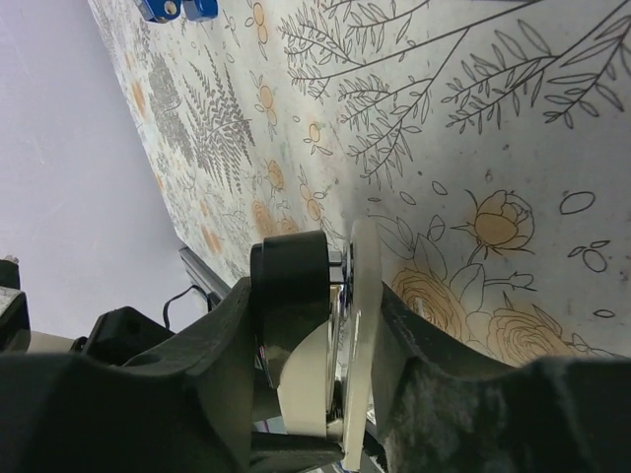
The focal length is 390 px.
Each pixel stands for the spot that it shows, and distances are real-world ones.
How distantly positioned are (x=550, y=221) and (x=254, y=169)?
0.184 metres

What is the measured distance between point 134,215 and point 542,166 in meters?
0.728

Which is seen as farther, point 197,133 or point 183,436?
point 197,133

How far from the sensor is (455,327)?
13.7cm

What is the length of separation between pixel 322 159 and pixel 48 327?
0.717 m

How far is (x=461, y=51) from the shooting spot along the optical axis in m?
0.094

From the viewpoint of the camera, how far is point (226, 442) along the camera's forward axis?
7.7cm

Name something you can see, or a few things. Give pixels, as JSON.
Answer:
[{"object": "blue stapler", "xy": [178, 8]}]

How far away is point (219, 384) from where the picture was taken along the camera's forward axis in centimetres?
7.3

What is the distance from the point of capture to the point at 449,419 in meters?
0.054

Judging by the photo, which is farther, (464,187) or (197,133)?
(197,133)

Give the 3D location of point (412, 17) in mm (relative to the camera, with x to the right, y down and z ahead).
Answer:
(25, -60, 102)

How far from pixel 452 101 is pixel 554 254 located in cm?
4.7

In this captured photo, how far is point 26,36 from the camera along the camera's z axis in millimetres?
567

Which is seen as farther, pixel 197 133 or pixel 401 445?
pixel 197 133

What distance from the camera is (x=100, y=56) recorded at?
616 mm

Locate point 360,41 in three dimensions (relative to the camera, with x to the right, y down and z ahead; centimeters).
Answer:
(1.3, -6.4, 12.2)

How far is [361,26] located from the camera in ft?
0.391
